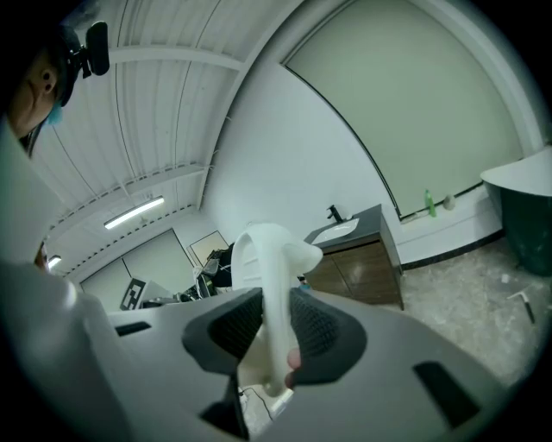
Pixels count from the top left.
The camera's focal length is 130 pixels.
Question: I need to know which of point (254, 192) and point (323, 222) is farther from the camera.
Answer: point (254, 192)

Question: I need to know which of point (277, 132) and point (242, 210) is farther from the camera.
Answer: point (242, 210)

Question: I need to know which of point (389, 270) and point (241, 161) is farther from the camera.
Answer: point (241, 161)

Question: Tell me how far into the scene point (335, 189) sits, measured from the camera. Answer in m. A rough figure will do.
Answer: 1.1 m from the camera.

